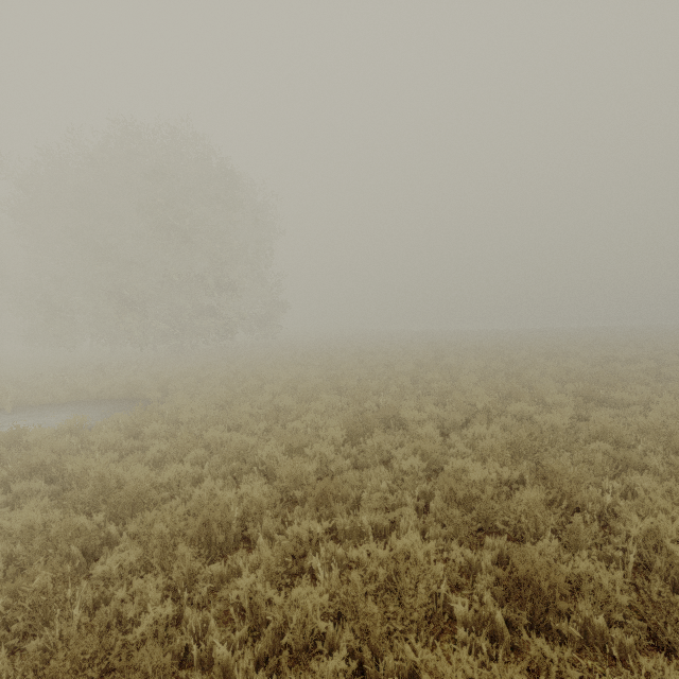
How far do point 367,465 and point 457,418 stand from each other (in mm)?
2773

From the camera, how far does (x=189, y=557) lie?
12.7 feet

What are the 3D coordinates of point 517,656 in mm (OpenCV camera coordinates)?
(1592, 2837, 3041)

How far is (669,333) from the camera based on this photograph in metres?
28.5

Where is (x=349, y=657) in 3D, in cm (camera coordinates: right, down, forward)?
(8, 256, 274)

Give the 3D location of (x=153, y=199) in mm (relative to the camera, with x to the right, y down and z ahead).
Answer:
(-11826, -8861, 21562)

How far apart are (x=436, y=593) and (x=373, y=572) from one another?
74 cm

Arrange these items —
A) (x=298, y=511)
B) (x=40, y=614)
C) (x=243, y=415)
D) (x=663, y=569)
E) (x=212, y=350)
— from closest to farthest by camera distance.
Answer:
(x=40, y=614) < (x=663, y=569) < (x=298, y=511) < (x=243, y=415) < (x=212, y=350)

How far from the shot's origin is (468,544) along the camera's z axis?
438 centimetres

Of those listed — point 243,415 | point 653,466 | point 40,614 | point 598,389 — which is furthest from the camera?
point 598,389

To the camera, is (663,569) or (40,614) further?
(663,569)

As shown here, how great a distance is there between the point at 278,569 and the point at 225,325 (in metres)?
24.4

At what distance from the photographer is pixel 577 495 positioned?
4.47 metres

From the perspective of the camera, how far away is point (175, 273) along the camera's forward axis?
22.8m

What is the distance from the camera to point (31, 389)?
1475 centimetres

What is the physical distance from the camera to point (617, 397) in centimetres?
951

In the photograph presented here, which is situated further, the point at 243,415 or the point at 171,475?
the point at 243,415

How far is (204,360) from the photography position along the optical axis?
22375 mm

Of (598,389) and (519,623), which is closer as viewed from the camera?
(519,623)

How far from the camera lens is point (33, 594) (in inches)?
132

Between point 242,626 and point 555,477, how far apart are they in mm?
4460

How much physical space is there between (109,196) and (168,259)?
18.4ft

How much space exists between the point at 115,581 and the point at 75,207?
27355mm
